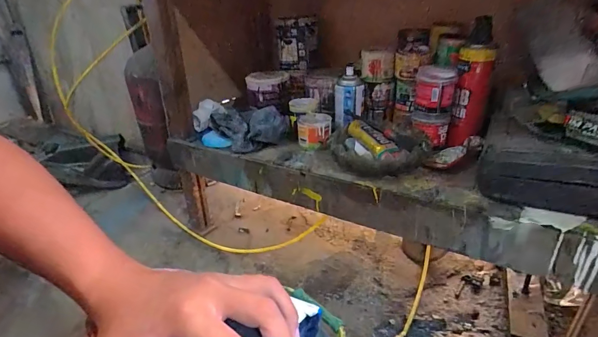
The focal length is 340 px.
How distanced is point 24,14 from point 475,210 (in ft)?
7.217

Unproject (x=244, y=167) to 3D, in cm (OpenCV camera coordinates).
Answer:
(-11.6, -0.2, 73.3)

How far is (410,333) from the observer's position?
0.676 meters

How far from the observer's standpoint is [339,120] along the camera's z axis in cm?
77.9

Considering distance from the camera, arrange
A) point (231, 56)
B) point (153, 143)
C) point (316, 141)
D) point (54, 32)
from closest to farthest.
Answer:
point (316, 141)
point (231, 56)
point (153, 143)
point (54, 32)

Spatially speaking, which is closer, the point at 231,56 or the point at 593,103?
the point at 593,103

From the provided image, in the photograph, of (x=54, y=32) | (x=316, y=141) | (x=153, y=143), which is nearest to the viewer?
(x=316, y=141)

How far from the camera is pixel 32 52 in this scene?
1.824 metres

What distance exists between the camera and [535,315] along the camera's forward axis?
652 millimetres

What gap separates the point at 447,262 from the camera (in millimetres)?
807

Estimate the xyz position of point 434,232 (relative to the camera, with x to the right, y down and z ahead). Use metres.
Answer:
(0.217, 0.101, 0.551)

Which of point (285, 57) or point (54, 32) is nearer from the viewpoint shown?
point (285, 57)

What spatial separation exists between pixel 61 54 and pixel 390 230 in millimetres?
1890

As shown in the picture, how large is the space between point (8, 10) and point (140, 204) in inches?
56.33

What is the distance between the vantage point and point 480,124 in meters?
0.647

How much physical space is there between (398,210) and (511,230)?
0.526 ft

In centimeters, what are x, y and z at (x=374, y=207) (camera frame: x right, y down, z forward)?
(13.1, 6.6, 59.3)

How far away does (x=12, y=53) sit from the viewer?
186.9cm

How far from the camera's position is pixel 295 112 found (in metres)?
0.770

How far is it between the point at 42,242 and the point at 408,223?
1.596ft

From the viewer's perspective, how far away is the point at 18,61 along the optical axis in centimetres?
188.3

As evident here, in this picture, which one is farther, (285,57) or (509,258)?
(285,57)

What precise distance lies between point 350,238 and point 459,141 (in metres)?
0.390
